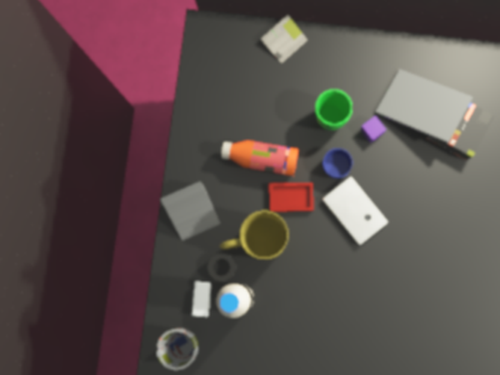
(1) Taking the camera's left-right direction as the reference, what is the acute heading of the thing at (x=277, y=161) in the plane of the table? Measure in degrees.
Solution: Roughly 11 degrees
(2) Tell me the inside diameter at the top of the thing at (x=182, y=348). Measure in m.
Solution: Roughly 0.062 metres
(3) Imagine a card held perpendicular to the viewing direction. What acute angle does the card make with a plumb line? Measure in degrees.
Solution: Roughly 80 degrees
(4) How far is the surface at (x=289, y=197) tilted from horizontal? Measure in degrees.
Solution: Roughly 0 degrees
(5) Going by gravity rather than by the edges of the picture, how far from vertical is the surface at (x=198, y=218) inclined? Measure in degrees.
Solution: Roughly 59 degrees
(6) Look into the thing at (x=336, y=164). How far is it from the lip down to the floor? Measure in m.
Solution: Roughly 0.029 metres
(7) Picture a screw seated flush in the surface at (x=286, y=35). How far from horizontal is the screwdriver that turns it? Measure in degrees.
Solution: Roughly 75 degrees
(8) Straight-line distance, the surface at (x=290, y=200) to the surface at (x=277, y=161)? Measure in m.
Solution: Roughly 0.083 metres
